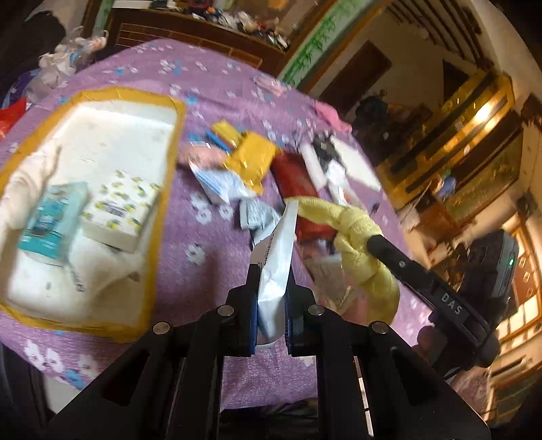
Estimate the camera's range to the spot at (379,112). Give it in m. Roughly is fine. The depth is 2.54 m.
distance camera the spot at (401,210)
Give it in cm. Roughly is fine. It's 214 cm away.
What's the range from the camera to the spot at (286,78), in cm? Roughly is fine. It's roughly 122 cm from the lens.
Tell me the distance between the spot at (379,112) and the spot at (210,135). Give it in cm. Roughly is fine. Roughly 325 cm.
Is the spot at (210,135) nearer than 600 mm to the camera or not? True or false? True
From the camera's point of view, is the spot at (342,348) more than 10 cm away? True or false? False
